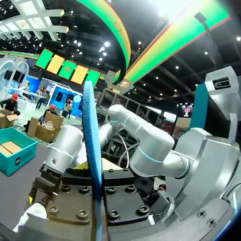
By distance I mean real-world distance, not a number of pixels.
Prompt: Distance between the spot at (156, 167) and the spot at (117, 141) please
Response: roughly 6.9 ft

Prompt: Looking at this photo, what's the depth of the spot at (187, 110)?
Response: roughly 21.7 ft

Prompt: How much is the distance from the spot at (49, 121) to the spot at (123, 102)?
Response: roughly 7.0 ft

Prompt: depth from camera for the spot at (108, 107)
Response: roughly 7.6 ft

Prompt: depth from camera for the spot at (117, 141)
Response: roughly 7.9 ft

Prompt: Please identify which of the spot at (56, 55) and the spot at (156, 167) is nearest the camera.
Response: the spot at (156, 167)

Prompt: Checking: how far is the spot at (123, 102) from my camera right now?
Response: roughly 7.8 ft

